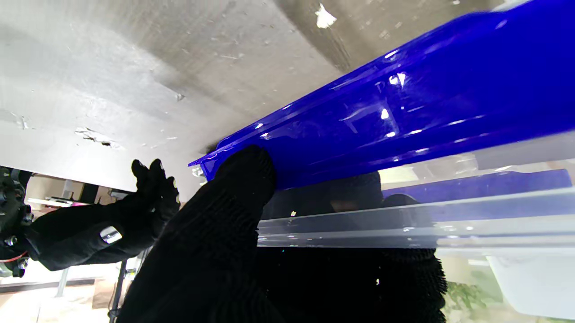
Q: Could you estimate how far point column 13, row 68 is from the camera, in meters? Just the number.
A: 0.261
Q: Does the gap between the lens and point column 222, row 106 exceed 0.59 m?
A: No.
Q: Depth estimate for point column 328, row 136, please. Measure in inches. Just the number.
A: 3.6
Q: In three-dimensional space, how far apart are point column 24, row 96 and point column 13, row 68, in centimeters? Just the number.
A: 8.2
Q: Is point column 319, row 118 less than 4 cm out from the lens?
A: No.
